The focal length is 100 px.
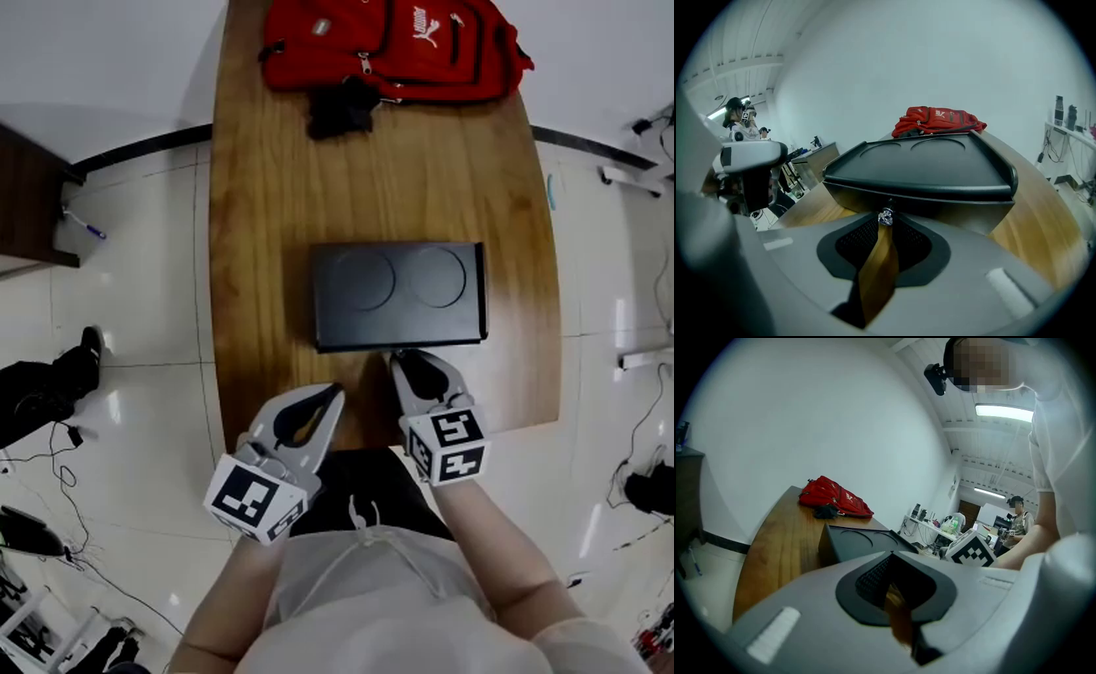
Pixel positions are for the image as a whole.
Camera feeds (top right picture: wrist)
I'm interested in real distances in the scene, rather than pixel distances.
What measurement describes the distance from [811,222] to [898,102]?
0.905m

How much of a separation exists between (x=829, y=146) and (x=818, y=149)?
0.151m

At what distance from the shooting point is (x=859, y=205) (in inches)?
5.22

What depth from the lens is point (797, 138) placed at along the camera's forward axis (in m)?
1.687

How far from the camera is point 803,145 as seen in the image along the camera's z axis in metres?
1.703

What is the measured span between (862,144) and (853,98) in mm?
926

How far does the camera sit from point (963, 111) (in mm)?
457

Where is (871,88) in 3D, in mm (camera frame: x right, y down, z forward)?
(-139, -696, 751)

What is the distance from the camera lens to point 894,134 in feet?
1.811

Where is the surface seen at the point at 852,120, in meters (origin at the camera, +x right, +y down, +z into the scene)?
(-0.371, -0.513, 0.996)

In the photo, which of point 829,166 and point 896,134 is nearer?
point 829,166

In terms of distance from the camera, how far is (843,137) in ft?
3.914

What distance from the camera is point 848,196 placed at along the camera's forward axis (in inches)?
5.24

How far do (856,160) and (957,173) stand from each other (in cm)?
14.0

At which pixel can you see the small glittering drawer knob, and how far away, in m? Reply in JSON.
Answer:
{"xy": [885, 217], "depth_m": 0.101}

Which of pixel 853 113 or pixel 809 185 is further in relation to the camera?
pixel 809 185

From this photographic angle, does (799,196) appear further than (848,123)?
Yes

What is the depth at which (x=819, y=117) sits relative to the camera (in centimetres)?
115.3
